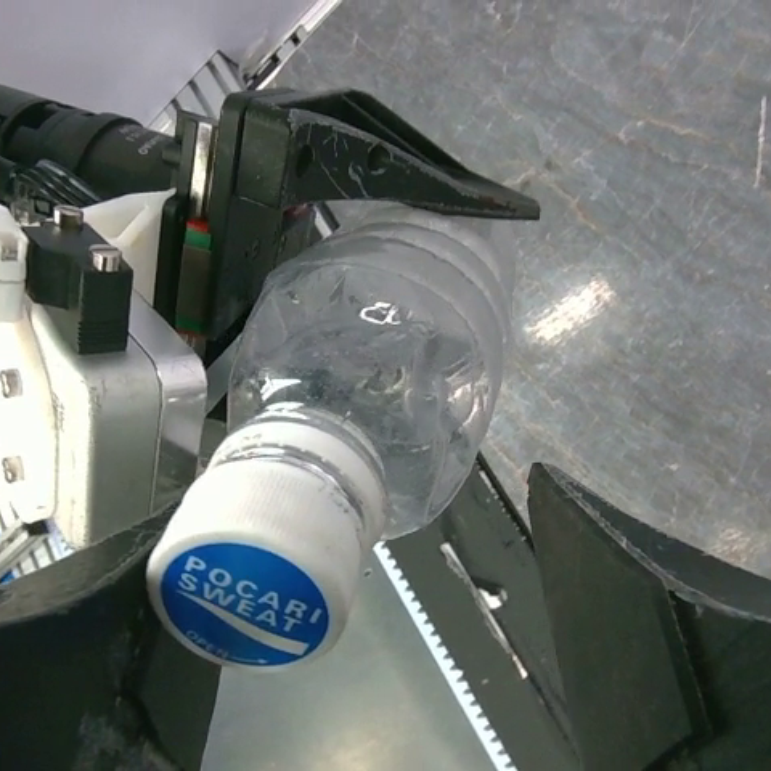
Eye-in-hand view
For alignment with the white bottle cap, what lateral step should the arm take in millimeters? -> Should be 16 mm to the left.
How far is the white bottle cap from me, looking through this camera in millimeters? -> The camera is 82 mm from the white bottle cap.
